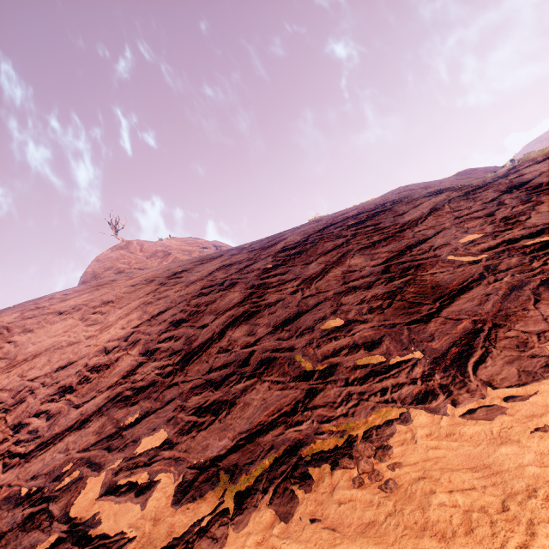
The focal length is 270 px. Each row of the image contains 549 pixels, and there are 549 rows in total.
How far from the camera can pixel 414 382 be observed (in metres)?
2.66

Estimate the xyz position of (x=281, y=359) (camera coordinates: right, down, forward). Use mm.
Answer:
(110, 1285, 4133)

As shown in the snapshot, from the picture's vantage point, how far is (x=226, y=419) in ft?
11.4

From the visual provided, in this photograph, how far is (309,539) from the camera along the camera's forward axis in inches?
64.6

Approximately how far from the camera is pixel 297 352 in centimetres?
409

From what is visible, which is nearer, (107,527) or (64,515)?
(107,527)

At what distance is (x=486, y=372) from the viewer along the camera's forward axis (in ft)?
7.67

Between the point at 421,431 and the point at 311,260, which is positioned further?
the point at 311,260

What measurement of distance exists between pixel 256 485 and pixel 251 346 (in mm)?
2645

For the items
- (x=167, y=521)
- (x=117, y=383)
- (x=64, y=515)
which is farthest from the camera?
(x=117, y=383)

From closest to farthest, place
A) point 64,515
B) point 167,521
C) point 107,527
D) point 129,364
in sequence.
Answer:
point 167,521 < point 107,527 < point 64,515 < point 129,364

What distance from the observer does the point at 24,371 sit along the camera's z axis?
818cm

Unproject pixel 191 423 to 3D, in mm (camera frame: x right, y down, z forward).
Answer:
(-1124, 2022, 3729)

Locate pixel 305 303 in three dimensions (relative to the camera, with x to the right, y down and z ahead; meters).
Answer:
(0.62, 0.57, 5.41)

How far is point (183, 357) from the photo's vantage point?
18.8ft

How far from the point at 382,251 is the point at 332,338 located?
2889 mm

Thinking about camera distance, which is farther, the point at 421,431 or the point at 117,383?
the point at 117,383

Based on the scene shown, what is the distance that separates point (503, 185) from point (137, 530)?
354 inches

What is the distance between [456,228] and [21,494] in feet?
28.0

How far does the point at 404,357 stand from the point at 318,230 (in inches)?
270

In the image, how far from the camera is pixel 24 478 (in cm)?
437

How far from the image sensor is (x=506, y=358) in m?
2.36

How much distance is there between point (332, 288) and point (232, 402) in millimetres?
2839
